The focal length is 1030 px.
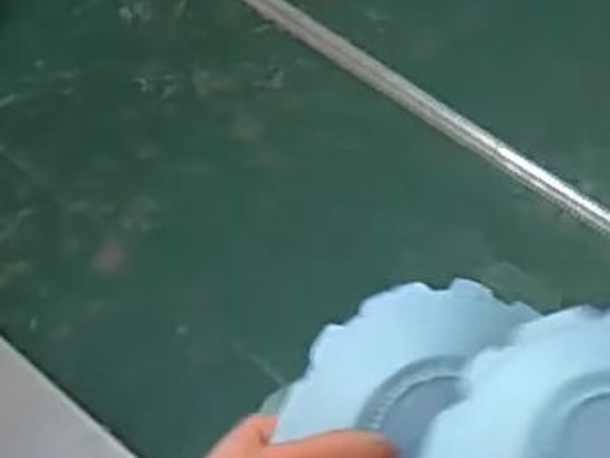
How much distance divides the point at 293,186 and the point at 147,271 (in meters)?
0.117

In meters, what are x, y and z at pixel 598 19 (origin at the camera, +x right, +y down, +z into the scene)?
(0.244, -0.173, 0.827)

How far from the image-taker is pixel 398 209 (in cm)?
71.7

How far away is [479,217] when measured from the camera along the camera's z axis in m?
0.711

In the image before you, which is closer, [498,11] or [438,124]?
[438,124]

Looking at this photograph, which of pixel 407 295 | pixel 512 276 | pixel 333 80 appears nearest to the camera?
pixel 407 295

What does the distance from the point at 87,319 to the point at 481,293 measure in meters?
0.422

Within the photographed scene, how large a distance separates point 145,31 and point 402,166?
254 millimetres

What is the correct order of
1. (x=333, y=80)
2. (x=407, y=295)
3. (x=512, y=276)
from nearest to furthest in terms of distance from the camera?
(x=407, y=295)
(x=512, y=276)
(x=333, y=80)

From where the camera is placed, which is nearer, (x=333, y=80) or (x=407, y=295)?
(x=407, y=295)

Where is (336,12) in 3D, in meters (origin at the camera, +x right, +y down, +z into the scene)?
(0.026, -0.177, 0.833)

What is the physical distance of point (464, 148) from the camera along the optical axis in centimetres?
73.4

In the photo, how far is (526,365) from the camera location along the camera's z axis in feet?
0.981

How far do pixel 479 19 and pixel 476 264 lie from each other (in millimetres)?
242

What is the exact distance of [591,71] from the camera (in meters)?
0.807

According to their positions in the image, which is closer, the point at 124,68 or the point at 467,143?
the point at 467,143

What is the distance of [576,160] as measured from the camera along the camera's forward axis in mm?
751

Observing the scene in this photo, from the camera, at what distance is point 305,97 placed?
790 mm

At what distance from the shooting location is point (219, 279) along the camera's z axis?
706 millimetres

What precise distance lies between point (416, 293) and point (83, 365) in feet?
1.304

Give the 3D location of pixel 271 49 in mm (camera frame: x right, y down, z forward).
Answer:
(-27, -144, 821)

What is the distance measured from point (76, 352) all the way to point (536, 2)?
456 millimetres

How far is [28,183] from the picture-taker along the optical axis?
0.780m
